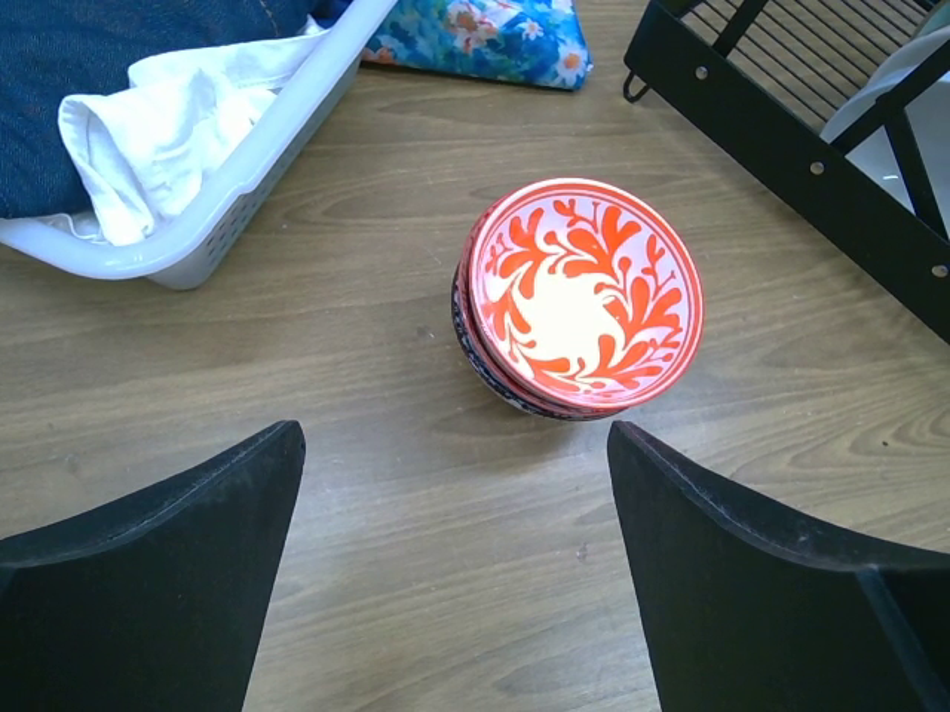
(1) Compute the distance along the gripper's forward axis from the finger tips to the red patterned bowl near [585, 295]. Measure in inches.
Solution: 5.8
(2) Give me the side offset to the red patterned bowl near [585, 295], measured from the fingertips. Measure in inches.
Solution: 2.5 to the right
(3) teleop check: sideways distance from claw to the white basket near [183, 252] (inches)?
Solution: 4.3 to the left
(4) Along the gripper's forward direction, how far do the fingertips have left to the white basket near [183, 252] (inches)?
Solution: 3.9
